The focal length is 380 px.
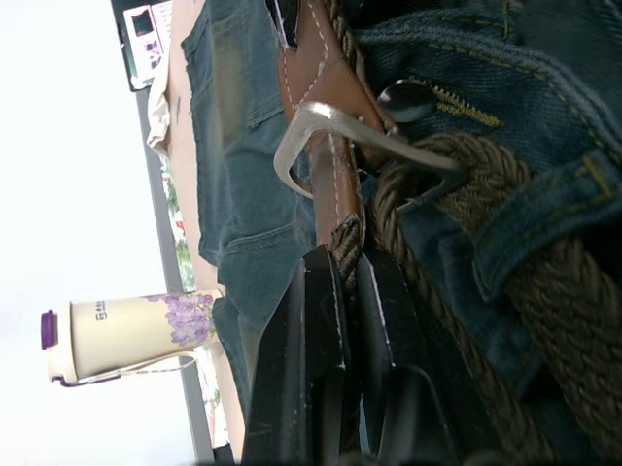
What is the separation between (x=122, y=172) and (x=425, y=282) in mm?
905

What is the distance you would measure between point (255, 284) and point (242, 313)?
0.041 m

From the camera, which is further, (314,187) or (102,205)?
(102,205)

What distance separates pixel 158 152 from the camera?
0.689 metres

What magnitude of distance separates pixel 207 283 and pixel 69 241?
17.32 inches

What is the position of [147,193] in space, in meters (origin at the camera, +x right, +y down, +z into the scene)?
(-0.362, -0.086, 0.845)

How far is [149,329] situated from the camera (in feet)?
1.348

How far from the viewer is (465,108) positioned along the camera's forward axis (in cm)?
10.7

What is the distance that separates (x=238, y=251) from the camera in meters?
0.322

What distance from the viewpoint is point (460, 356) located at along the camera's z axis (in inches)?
2.44

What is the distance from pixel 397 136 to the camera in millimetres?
91

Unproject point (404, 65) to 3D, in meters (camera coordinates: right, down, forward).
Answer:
(0.028, -0.049, 0.112)

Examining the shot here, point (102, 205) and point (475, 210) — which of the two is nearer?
point (475, 210)

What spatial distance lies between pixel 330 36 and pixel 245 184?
0.647 ft

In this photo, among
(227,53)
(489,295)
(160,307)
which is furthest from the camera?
(160,307)

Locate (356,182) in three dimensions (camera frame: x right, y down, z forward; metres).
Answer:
(0.011, -0.012, 0.089)

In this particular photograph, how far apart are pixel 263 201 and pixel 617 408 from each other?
0.235m

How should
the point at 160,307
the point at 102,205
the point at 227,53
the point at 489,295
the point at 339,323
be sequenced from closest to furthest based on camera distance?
the point at 339,323 → the point at 489,295 → the point at 227,53 → the point at 160,307 → the point at 102,205

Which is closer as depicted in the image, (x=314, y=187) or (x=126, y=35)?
(x=314, y=187)

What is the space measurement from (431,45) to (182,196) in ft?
1.828

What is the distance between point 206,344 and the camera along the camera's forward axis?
1.446 ft

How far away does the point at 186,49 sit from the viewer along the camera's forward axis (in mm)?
478

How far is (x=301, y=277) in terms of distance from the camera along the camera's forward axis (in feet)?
0.243
